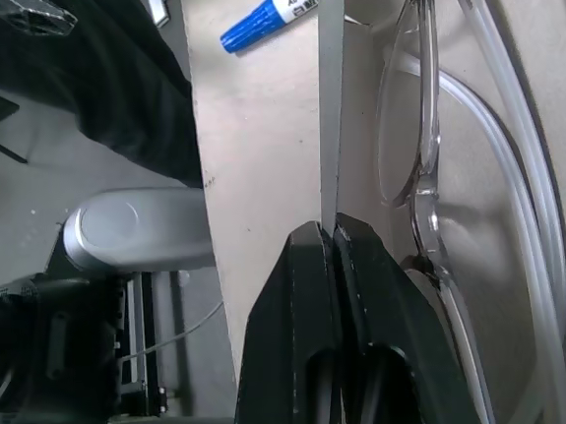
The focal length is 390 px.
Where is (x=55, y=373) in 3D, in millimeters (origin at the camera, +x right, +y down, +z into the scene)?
(-181, 129, 311)

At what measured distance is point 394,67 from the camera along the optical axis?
133mm

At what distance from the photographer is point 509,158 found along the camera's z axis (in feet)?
0.37

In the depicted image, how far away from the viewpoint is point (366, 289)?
0.07 metres

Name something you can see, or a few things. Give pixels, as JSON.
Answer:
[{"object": "glasses", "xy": [428, 160]}]

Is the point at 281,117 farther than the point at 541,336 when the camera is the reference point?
Yes

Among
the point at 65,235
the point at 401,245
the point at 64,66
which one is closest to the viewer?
the point at 401,245

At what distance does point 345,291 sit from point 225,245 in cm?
10.7

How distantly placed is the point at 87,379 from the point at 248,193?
0.27m

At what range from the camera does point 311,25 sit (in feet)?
0.57

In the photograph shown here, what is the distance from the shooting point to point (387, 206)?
128mm

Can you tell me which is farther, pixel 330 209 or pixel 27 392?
pixel 27 392

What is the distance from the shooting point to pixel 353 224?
3.40 inches

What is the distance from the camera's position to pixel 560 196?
0.11m

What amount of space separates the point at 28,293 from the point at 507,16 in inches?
14.54

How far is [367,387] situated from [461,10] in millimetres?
125

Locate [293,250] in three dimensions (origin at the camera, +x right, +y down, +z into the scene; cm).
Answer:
(0.2, 0.7, 7.7)

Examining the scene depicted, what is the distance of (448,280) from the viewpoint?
11.2cm
